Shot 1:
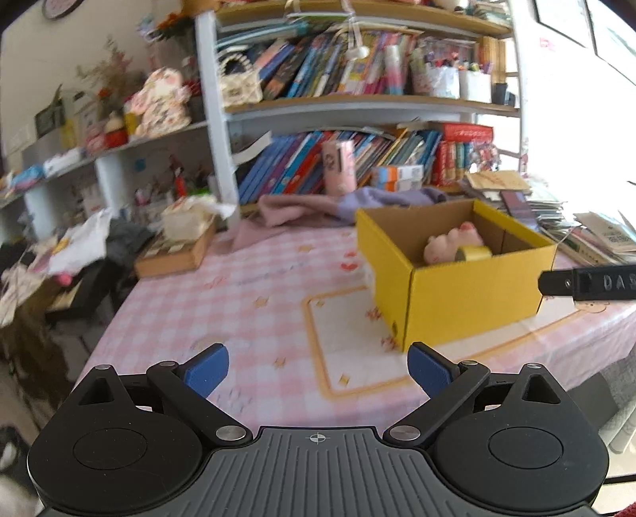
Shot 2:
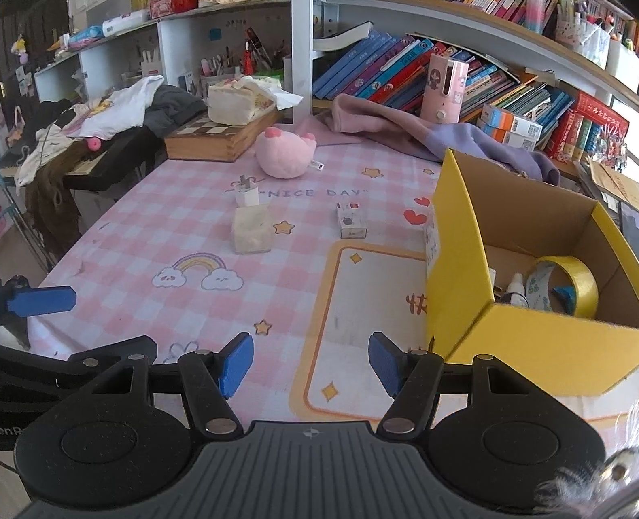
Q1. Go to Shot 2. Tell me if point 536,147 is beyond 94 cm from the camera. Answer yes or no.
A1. no

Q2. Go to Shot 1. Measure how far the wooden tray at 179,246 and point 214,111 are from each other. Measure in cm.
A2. about 35 cm

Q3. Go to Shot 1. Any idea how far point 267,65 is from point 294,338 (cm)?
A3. about 71 cm

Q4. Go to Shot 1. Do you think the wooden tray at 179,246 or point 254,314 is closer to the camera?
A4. point 254,314

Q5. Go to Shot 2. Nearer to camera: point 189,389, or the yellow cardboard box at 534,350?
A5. point 189,389

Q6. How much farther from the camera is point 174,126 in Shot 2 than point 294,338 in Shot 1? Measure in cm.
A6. 21 cm

